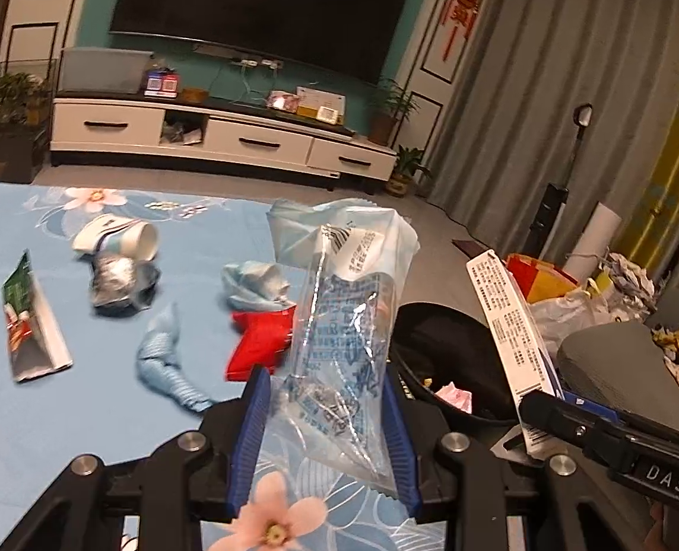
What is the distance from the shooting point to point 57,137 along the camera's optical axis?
1.32m

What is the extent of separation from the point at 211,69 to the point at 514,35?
81.97 inches

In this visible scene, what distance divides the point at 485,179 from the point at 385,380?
2598 millimetres

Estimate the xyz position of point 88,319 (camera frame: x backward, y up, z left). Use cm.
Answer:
(-29.2, -4.2, 24.3)

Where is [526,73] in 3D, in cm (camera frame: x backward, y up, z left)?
(-197.4, 137.5, -129.3)

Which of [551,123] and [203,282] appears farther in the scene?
[551,123]

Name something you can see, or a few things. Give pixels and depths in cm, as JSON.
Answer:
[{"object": "blue mask", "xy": [165, 359], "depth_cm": 26.6}, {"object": "bin", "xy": [450, 353], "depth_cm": 54.0}, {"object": "grey seat", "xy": [628, 370], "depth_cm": 65.2}, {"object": "paper cup", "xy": [123, 240], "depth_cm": 35.3}, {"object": "TV cabinet", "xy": [218, 139], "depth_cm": 175.3}, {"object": "foil wad", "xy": [120, 284], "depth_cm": 30.2}]

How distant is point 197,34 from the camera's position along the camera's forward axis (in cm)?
155.9

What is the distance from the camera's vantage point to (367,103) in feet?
7.49

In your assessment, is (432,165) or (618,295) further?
(432,165)

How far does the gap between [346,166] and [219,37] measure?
1.10m

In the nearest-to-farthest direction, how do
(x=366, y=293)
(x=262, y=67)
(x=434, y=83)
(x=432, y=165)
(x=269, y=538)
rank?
1. (x=366, y=293)
2. (x=269, y=538)
3. (x=262, y=67)
4. (x=434, y=83)
5. (x=432, y=165)

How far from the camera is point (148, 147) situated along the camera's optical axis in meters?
1.59

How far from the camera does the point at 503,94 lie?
2.17m

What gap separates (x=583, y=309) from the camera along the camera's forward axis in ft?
3.06

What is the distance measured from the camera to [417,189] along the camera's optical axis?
2816 millimetres

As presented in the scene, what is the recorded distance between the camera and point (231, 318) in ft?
1.22

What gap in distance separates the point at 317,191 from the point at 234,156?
1.783 feet
